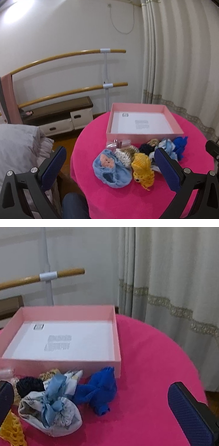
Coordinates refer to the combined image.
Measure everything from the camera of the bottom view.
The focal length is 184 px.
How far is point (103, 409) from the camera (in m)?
0.290
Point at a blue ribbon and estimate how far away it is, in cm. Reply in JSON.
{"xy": [53, 410], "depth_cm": 24.4}
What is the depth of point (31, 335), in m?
0.508
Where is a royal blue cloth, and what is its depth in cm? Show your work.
Position in the image: (98, 391)
Edges: (89, 405), (106, 367)
Span in the image = √((106 - 89)² + (405 - 367)²) = 42 px
Physical span ≈ 7.4 cm
Depth = focal length · physical span / span in the image = 184 · 7.4 / 42 = 32.4 cm
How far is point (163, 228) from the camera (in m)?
1.116
